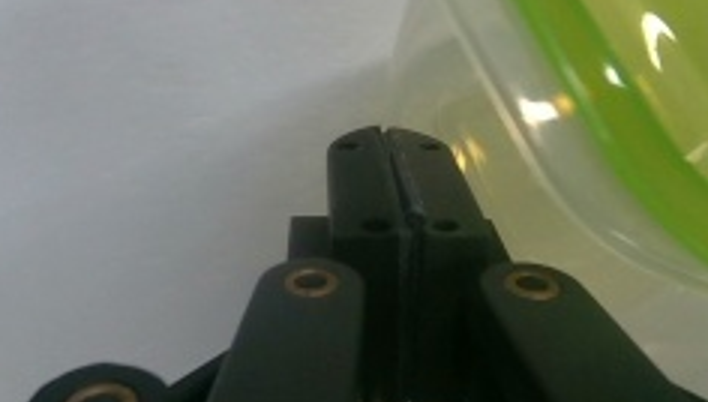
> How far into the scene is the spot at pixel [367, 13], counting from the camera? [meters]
0.138 m
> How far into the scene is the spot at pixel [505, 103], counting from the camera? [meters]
0.131 m
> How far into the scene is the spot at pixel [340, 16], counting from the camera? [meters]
0.140 m
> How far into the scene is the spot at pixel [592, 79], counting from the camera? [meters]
0.136 m
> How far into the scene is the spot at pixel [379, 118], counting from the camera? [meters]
0.126 m
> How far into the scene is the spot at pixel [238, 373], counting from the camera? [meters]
0.062 m
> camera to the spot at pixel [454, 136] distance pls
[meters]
0.130 m
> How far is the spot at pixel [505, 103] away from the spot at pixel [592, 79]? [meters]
0.021 m
